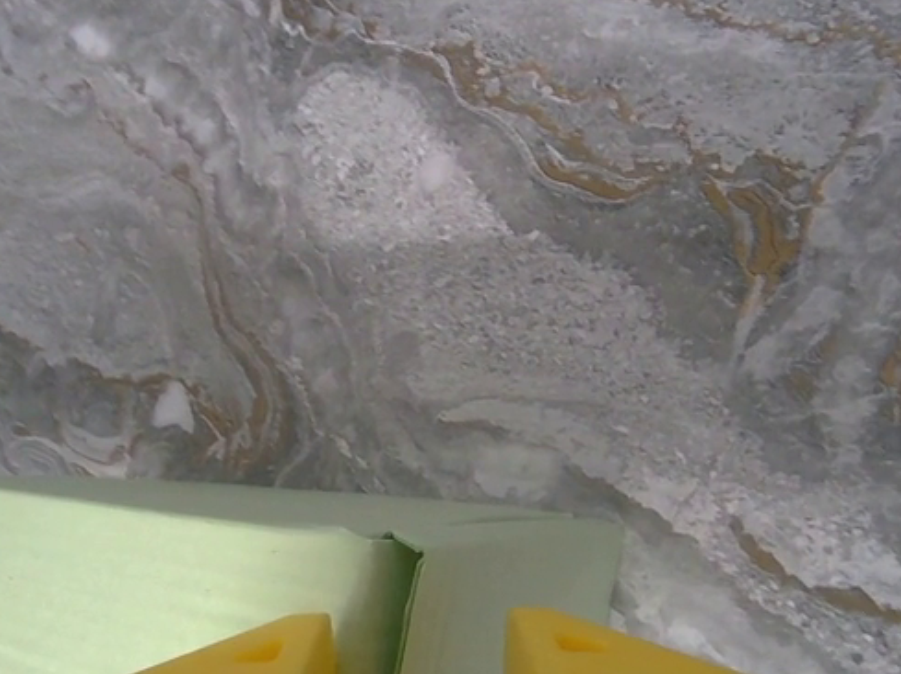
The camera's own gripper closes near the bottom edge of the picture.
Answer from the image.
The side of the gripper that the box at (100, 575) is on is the left.
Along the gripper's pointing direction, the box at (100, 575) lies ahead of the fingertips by 0.02 m.
